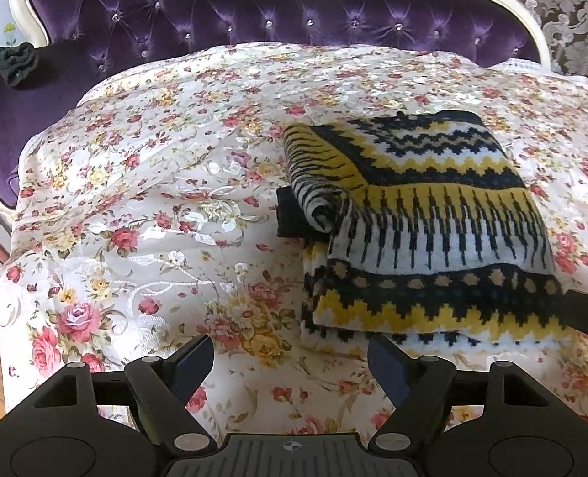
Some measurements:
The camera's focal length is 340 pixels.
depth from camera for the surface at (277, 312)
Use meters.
roughly 0.206 meters
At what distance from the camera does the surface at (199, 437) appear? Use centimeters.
roughly 5.9 centimeters
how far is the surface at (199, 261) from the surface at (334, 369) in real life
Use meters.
roughly 0.111 meters
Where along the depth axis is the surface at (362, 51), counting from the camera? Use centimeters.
roughly 56.8 centimeters
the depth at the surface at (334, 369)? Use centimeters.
roughly 18.4 centimeters
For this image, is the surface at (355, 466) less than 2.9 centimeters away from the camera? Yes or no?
no
